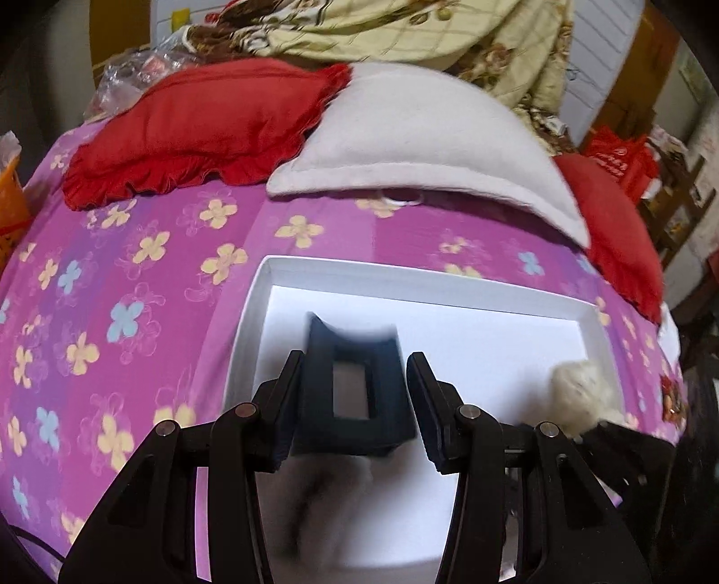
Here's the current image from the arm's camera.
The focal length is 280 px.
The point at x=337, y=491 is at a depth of 136 millimeters.
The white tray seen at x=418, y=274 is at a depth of 195 millimeters.
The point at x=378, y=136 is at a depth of 237 millimeters.
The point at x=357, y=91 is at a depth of 255 millimeters.
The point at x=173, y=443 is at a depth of 57 millimeters.
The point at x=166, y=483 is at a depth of 43 millimeters.
